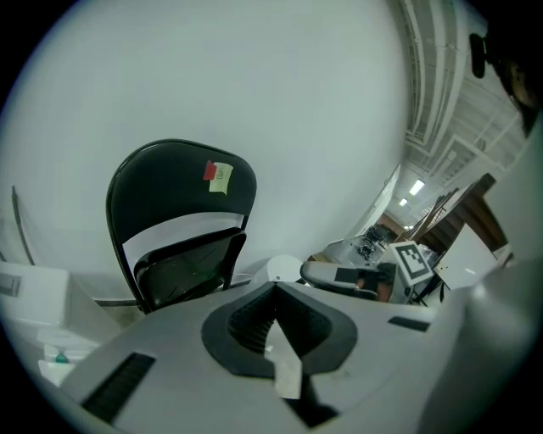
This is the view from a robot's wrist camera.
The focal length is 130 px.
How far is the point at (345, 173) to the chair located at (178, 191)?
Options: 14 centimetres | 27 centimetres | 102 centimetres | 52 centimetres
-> 102 centimetres
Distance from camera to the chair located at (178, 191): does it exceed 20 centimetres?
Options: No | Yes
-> Yes
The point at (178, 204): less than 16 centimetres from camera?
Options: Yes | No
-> No
